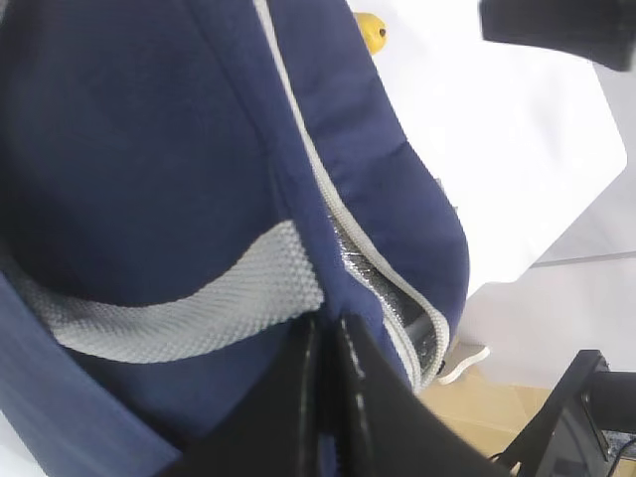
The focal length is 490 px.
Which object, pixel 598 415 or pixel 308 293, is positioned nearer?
pixel 308 293

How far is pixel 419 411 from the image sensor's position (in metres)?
0.08

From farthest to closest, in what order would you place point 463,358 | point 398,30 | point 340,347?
point 463,358
point 398,30
point 340,347

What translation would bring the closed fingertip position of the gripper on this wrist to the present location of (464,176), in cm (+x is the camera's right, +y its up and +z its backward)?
(15.0, 8.3, -39.0)

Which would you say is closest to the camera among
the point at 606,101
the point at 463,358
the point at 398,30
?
the point at 398,30

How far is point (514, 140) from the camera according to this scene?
0.58 m

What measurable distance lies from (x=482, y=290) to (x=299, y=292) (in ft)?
3.99

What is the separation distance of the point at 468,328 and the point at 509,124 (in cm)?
90.1

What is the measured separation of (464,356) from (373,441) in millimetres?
1407

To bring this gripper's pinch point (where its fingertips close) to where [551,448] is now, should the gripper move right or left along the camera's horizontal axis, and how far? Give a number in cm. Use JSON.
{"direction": "right", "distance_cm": 25.5}

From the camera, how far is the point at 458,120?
52.1 centimetres

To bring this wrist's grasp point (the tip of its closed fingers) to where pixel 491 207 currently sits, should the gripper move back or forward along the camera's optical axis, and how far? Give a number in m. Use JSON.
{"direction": "forward", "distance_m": 0.408}

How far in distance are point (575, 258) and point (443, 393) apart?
0.59 m

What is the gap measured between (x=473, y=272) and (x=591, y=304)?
2.459 ft

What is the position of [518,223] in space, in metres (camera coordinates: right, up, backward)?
(0.225, -0.001, -0.554)

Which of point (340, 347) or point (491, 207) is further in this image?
point (491, 207)

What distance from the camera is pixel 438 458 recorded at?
0.06m

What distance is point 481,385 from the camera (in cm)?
150.6

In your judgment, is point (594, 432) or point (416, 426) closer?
point (416, 426)

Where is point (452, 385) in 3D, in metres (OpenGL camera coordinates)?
(0.392, -0.474, -1.434)

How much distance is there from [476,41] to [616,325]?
820 millimetres

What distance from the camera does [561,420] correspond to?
55.4cm

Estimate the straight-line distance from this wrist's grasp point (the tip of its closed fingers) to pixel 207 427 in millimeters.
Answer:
48

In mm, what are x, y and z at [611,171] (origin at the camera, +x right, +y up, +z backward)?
(428, 75, -720)

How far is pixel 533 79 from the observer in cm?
62.9

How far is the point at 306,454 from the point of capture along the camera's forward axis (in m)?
0.07

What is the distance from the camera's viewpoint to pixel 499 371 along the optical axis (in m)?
1.40
